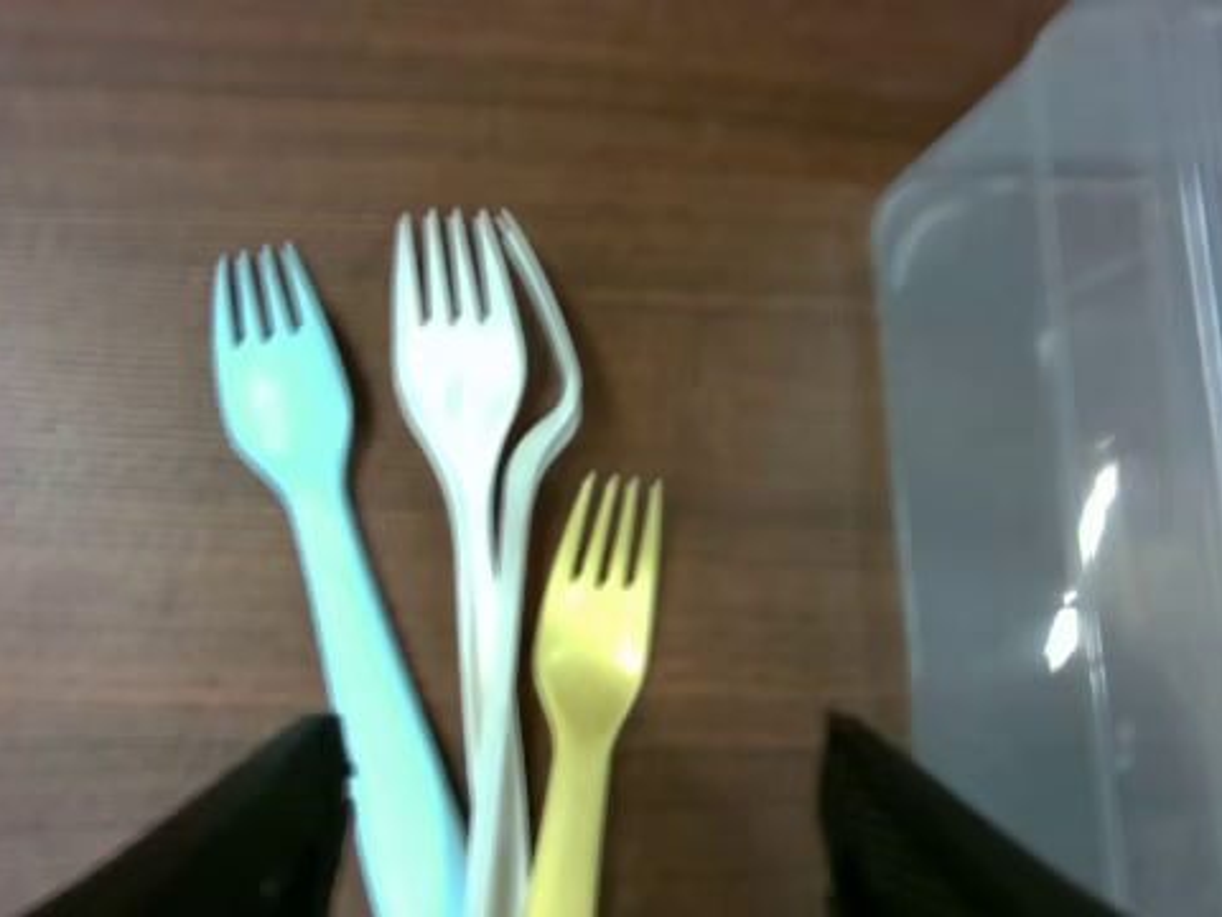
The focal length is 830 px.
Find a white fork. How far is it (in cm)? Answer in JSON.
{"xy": [459, 342], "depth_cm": 17.6}
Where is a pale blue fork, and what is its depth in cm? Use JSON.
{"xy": [276, 360], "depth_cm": 17.5}
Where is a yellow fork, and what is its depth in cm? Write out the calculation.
Pixel: (594, 635)
Edges: (539, 691), (630, 703)
Size in the image = sqrt((630 - 539)^2 + (703 - 691)^2) = 92 px
Actual size: about 2.1 cm
Distance = focal length * actual size / size in the image = 830 * 2.1 / 92 = 18.9 cm
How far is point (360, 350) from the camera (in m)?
0.189
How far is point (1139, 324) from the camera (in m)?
0.224
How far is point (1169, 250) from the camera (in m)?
0.228
